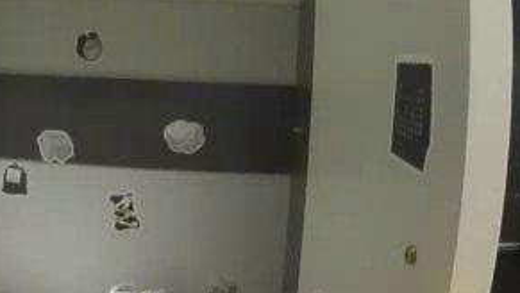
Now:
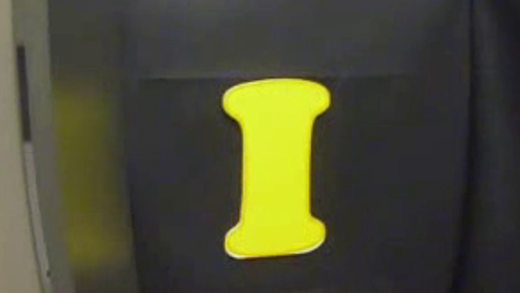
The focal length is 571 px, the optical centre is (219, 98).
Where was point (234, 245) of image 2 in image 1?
hidden
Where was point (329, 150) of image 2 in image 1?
hidden
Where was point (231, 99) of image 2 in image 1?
hidden
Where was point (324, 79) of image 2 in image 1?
hidden
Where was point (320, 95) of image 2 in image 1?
hidden
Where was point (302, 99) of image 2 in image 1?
hidden
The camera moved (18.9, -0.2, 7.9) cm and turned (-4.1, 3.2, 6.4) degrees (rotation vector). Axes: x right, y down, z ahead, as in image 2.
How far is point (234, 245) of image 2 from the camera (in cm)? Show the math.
Match in image 1: hidden, so can't triangulate
Depth by eye ~ 90.6 cm
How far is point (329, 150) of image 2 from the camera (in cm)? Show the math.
Match in image 1: hidden, so can't triangulate
Depth by eye ~ 91.5 cm
